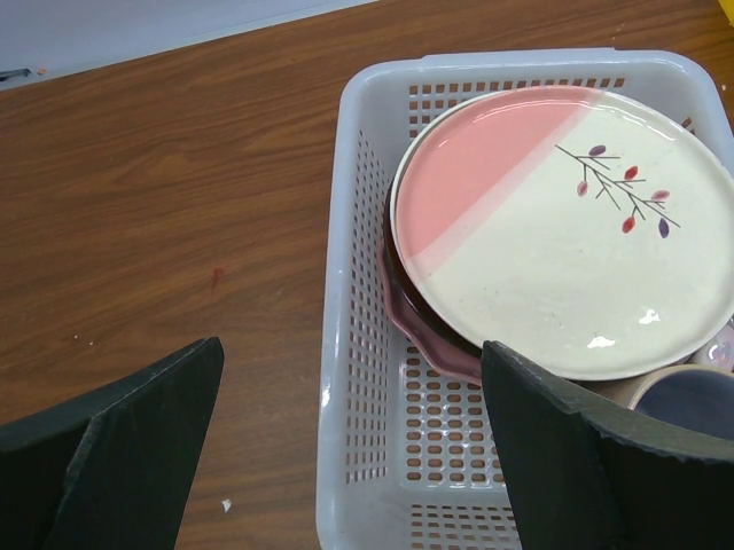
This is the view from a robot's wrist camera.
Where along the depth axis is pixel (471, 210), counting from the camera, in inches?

Roughly 11.4 inches.

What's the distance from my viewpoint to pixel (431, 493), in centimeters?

32.2 centimeters or so.

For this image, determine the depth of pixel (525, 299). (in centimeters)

It's 26.2 centimeters away.

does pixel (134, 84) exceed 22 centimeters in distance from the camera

yes

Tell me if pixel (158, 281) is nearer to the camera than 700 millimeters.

yes

